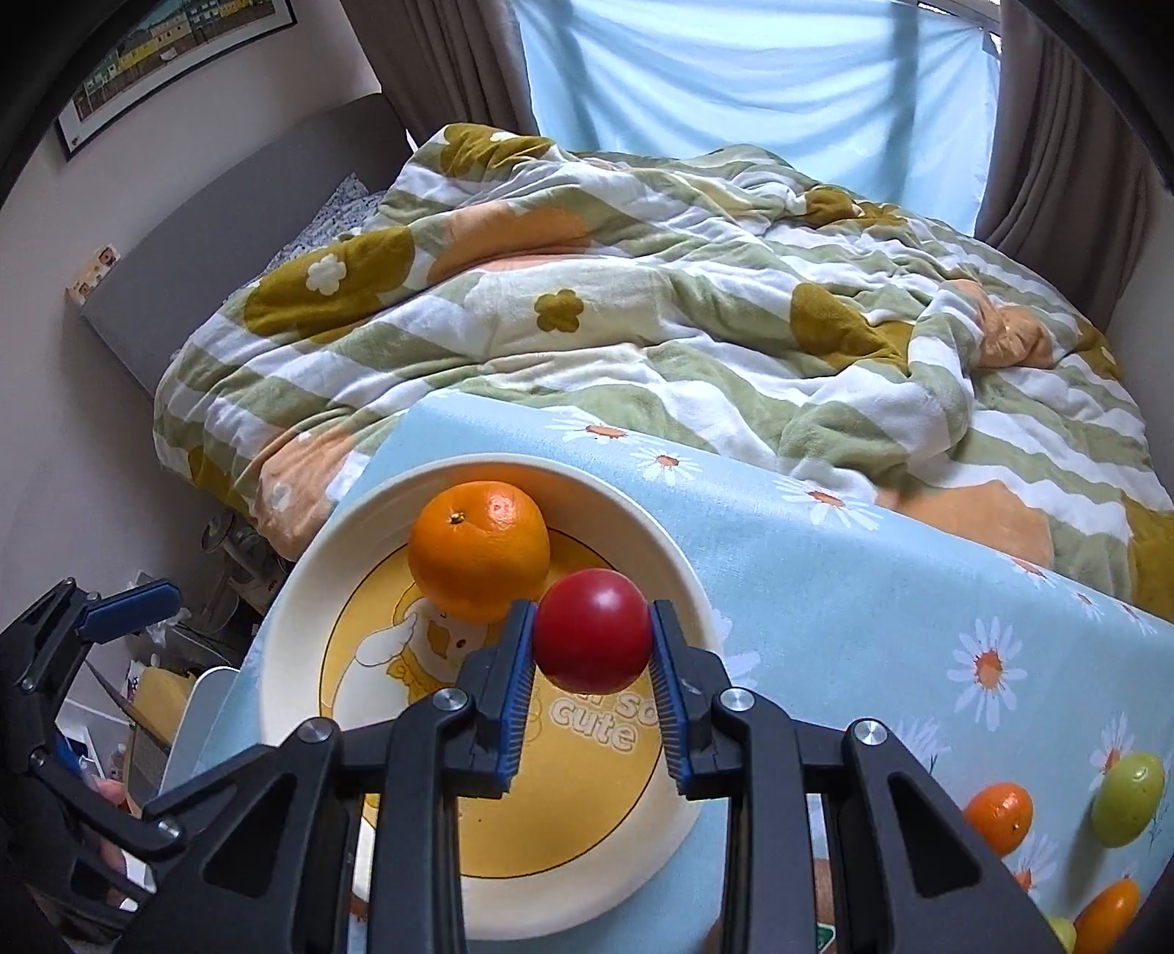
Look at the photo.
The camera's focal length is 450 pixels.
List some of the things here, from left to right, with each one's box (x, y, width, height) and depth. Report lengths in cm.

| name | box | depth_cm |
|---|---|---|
| patterned duvet | [155, 125, 1019, 494] | 50.8 |
| white and yellow plate | [260, 455, 460, 484] | 14.1 |
| gray pillow | [261, 173, 122, 102] | 89.0 |
| orange fruit | [408, 481, 142, 142] | 15.7 |

